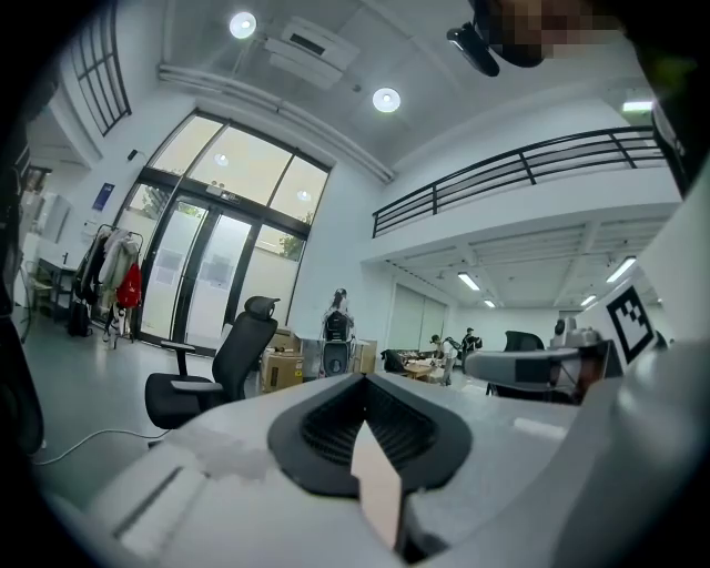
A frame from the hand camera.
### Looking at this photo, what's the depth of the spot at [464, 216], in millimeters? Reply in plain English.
The spot at [464, 216] has a depth from the camera of 1890 mm.

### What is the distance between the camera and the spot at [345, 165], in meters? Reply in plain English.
Relative to the camera, the spot at [345, 165] sits at a depth of 3.180 m.

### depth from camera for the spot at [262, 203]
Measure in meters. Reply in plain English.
In this image, the depth of the spot at [262, 203] is roughly 2.443 m.

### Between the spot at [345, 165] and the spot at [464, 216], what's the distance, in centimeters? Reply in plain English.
distance from the spot at [345, 165] to the spot at [464, 216] is roughly 273.6 cm

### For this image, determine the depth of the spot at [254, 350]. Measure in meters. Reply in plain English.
From the lens, the spot at [254, 350] is about 0.826 m away.

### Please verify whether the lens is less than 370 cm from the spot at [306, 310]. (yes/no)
Yes

